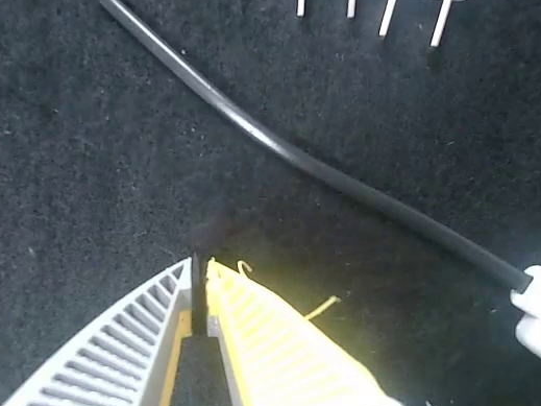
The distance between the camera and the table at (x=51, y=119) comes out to 12.4 cm.
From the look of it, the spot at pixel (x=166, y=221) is 12.5 cm from the camera.
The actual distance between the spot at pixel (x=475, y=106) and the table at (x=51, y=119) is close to 11.1 cm.
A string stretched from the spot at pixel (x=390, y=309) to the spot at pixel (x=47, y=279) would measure 9.2 cm.
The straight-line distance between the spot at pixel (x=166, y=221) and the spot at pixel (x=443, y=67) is 8.3 cm.
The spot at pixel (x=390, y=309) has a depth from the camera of 12.7 cm.
